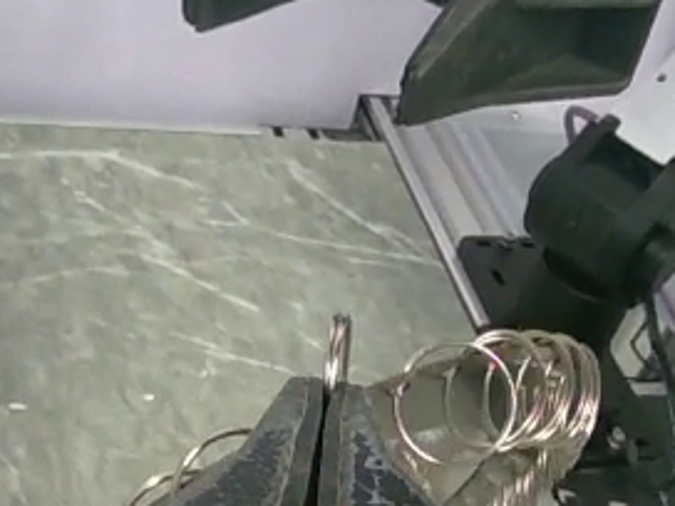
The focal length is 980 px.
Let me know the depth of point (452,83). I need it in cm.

Around 20.7 centimeters.

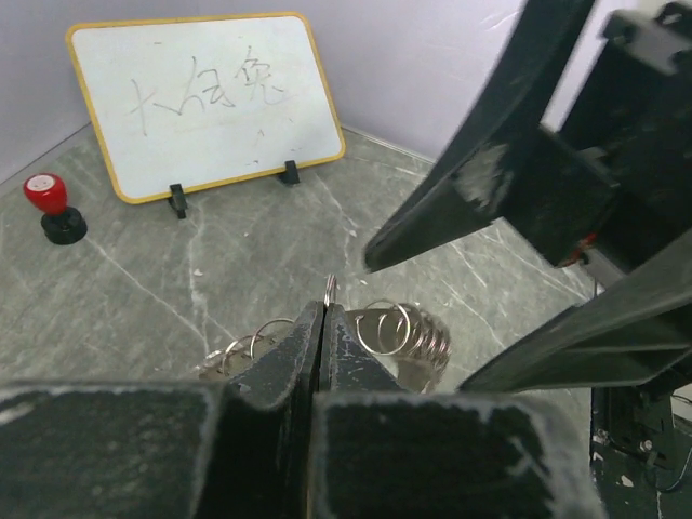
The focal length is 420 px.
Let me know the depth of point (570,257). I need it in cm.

Around 18.0 centimeters.

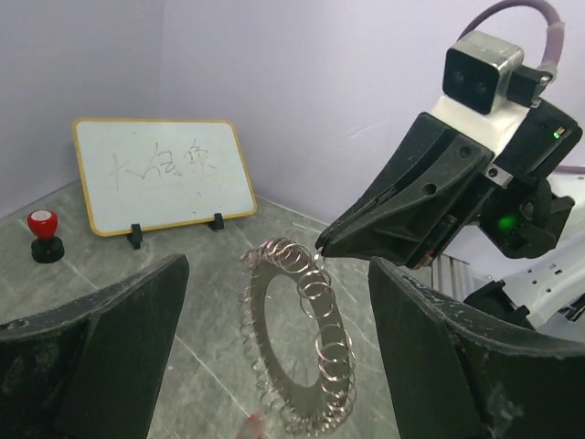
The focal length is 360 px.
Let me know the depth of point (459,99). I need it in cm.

Around 25.4 centimeters.

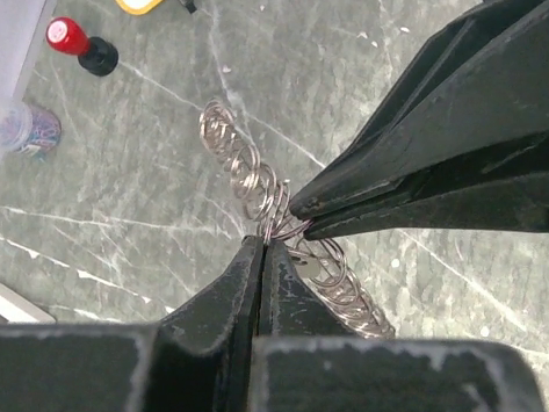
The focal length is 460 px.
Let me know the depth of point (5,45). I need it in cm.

Around 55.5 centimeters.

